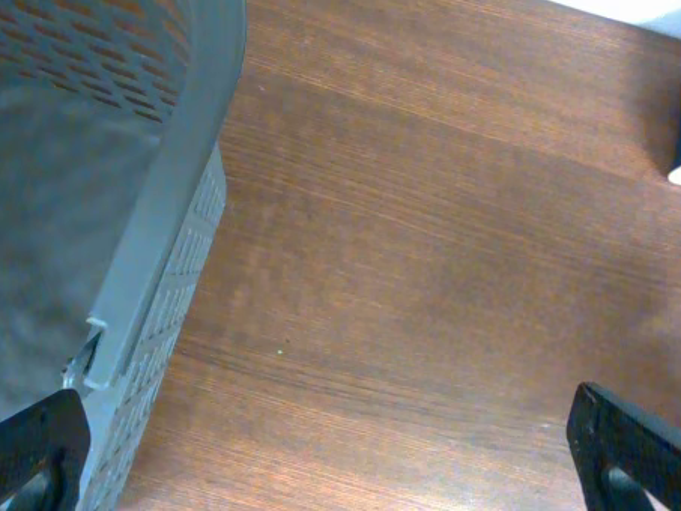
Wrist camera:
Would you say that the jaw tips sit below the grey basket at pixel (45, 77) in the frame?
yes
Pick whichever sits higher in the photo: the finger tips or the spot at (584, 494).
the finger tips
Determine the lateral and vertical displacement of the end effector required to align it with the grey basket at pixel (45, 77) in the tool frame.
left 9.3 in / up 0.7 in
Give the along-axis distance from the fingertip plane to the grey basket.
13.6 in
